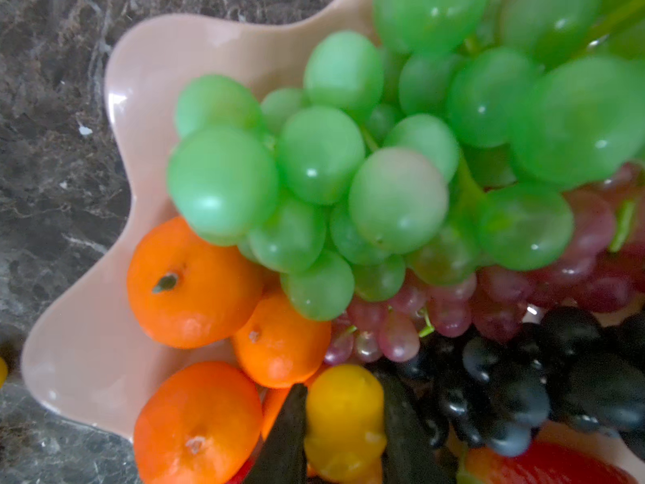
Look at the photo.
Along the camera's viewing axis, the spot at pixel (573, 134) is 4.0 cm out.
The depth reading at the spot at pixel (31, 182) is 16.6 cm.
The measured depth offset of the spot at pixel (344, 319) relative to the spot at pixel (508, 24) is 7.1 cm.
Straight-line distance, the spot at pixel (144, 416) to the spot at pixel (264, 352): 4.5 cm.
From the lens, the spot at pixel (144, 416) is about 10.1 cm away.
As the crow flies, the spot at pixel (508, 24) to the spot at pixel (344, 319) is 10.6 cm.
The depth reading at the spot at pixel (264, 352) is 10.5 cm.
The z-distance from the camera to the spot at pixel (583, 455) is 9.7 cm.
